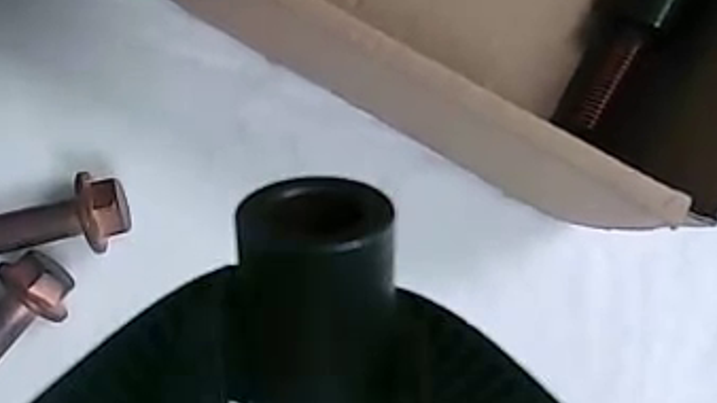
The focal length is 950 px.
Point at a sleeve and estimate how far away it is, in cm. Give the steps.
Pixel: (315, 374)
Endpoints: (251, 338), (394, 334)
Span in pixels = √((394 - 251)² + (338 - 334)²) = 143 px
Physical span ≈ 1.9 cm
Depth = focal length × physical span / span in pixels = 950 × 1.9 / 143 = 12.6 cm
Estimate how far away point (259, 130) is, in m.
0.252
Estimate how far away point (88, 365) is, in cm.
11.5
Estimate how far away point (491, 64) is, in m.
0.261
